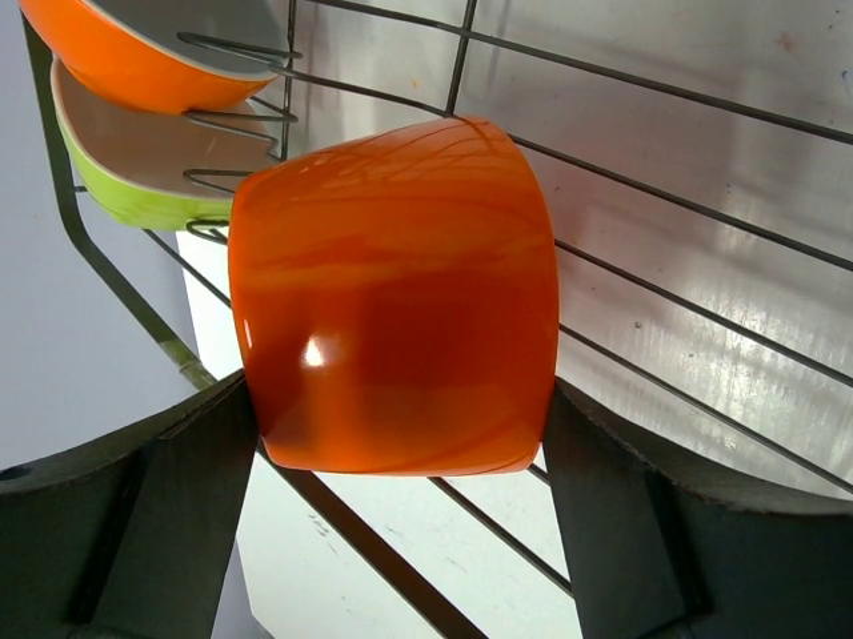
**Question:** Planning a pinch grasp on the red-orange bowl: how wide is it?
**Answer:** It measures about 7.4 cm.

